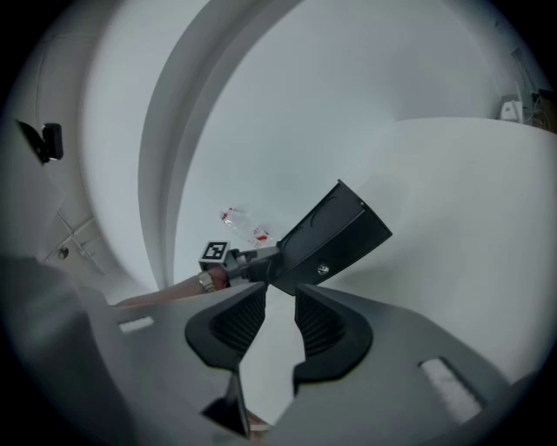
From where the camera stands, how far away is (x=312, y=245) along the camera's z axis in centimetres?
22.5

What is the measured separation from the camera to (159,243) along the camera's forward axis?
0.789m

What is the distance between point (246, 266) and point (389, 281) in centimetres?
26.9

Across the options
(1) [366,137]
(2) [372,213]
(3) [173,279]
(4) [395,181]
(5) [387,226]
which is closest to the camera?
(2) [372,213]

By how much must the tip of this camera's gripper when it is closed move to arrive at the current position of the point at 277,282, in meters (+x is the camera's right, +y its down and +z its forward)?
(0.001, 0.080, 0.157)

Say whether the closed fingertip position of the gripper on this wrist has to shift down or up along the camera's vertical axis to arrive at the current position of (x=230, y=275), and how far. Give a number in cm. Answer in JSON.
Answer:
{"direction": "down", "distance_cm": 6.3}

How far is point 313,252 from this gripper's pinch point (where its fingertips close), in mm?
118

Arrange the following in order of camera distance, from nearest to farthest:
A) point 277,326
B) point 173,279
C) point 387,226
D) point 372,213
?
point 372,213
point 387,226
point 277,326
point 173,279

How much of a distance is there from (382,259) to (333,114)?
444mm

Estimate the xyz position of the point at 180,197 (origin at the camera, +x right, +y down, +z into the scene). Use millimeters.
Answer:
(-521, -119, 590)

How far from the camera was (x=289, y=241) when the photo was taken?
0.330 metres

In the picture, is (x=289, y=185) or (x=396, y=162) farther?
(x=289, y=185)

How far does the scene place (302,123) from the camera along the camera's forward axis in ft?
1.234

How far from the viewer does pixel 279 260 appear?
1.003 feet

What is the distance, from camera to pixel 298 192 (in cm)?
50.7

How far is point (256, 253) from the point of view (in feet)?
0.994

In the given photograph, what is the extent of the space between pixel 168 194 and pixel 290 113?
0.719 m

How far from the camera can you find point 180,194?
1.905 ft

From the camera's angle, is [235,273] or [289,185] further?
[289,185]

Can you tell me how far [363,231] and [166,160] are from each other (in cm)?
79.5

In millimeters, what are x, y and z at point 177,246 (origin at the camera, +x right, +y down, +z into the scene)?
(-746, 191, 814)

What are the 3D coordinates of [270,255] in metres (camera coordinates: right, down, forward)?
(-0.023, 0.085, 0.307)

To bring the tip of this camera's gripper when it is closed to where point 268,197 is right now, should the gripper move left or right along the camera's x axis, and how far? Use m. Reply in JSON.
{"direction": "left", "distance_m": 0.040}

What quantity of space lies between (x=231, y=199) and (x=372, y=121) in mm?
625

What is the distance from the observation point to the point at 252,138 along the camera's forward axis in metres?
0.421

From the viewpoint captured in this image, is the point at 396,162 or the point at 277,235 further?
the point at 277,235

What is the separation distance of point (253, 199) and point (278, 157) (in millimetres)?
204
